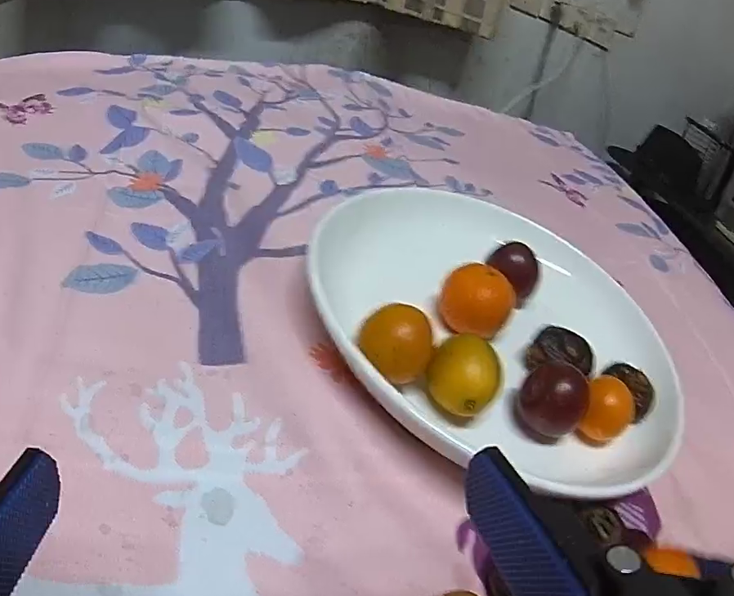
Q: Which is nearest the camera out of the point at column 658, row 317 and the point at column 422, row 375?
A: the point at column 422, row 375
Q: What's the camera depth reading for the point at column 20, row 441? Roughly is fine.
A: 165 mm
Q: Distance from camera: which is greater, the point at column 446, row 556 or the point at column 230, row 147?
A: the point at column 230, row 147
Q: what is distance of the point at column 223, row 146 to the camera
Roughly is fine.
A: 405 mm
